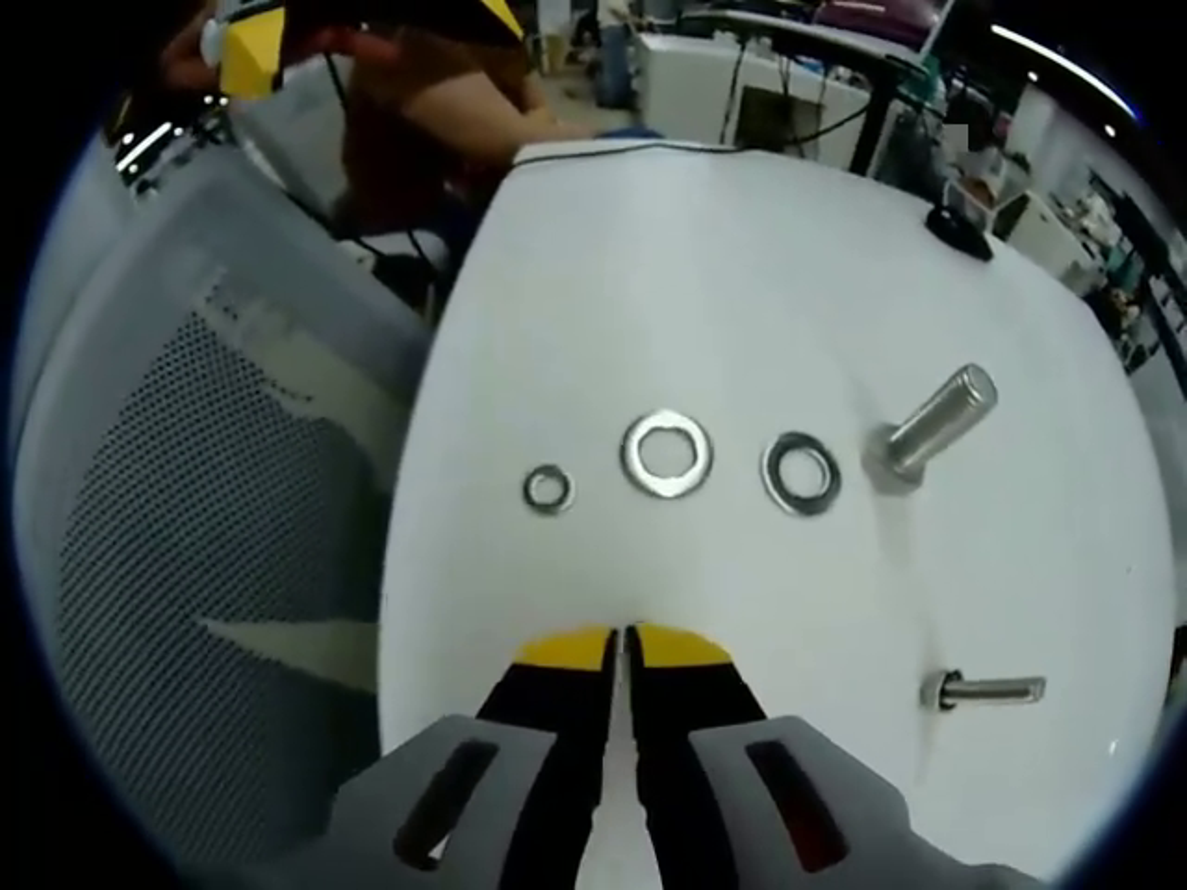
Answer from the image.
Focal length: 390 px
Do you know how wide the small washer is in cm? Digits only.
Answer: 1.8
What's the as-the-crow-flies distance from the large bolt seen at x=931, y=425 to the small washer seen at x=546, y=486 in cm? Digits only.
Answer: 14.9
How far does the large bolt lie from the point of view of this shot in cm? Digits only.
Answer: 10.9
